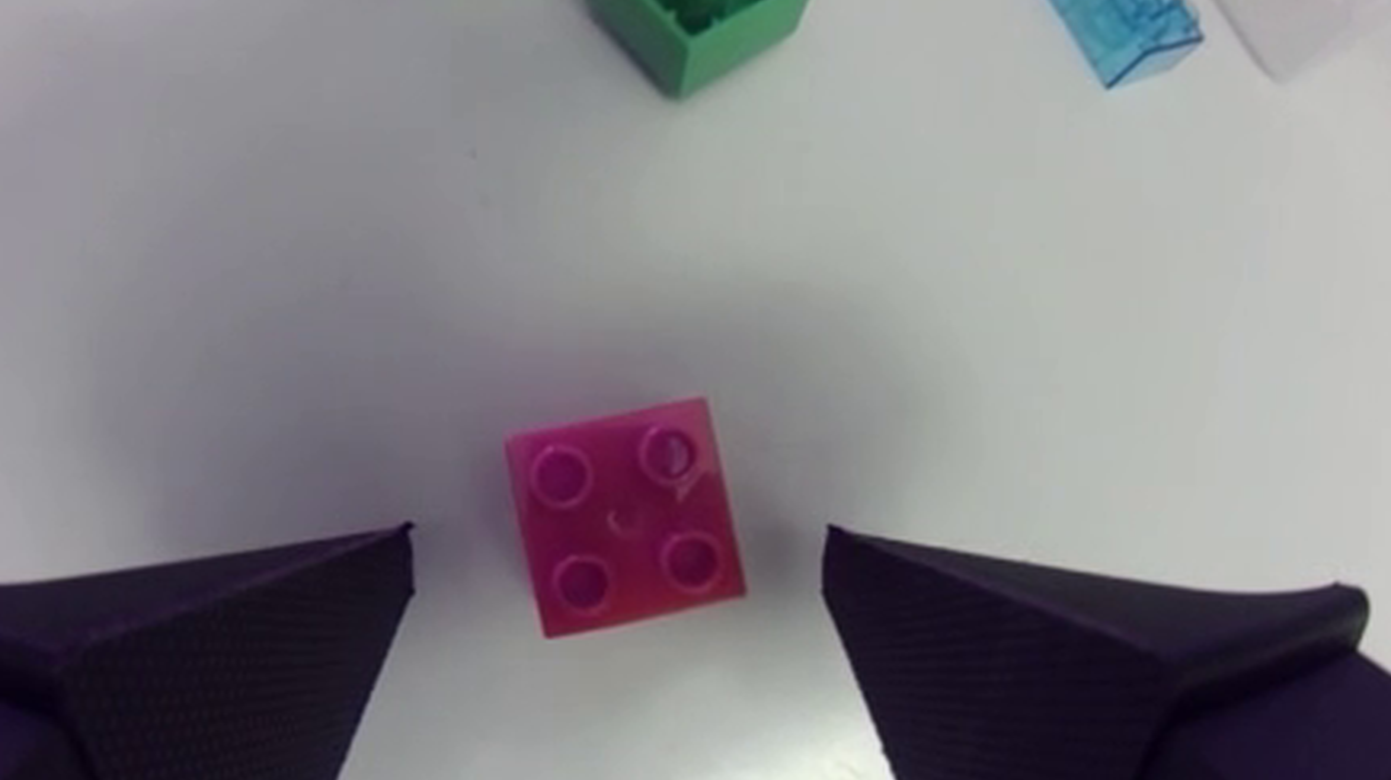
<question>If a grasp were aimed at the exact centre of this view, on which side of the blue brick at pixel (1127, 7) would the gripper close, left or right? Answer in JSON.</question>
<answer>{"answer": "left"}</answer>
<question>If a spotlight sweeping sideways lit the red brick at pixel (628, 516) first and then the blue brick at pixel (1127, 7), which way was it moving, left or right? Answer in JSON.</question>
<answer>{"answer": "right"}</answer>
